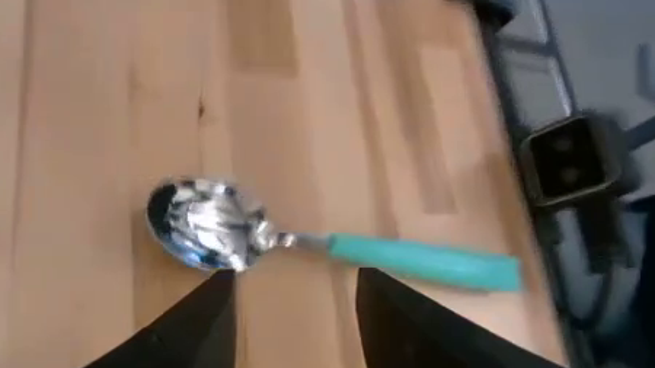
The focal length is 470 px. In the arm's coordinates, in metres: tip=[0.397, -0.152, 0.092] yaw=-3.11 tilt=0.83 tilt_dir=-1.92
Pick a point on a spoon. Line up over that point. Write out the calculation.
Spoon: pixel (213, 227)
Going straight down, the gripper lands at: (192, 344)
Gap right in the image ~ 0.000 m
Gap up in the image ~ 0.044 m
Image right, in the arm's axes = (cos(yaw), sin(yaw)) = (cos(-3.11), sin(-3.11)) = (-1.000, -0.032)
Image up, in the arm's axes = (-sin(yaw), cos(yaw)) = (0.032, -1.000)
Move = gap right * image right + gap up * image up = 0.000 * (-1.000, -0.032) + 0.044 * (0.032, -1.000) = (0.001, -0.044) m
New position = tip + move = (0.397, -0.152) + (0.001, -0.044) = (0.398, -0.196) m
Distance to move = sqrt(0.001**2 + (-0.044)**2) = 0.044 m
Lined up before moving (within 0.02 m)? 0.044 >= 0.02, so no
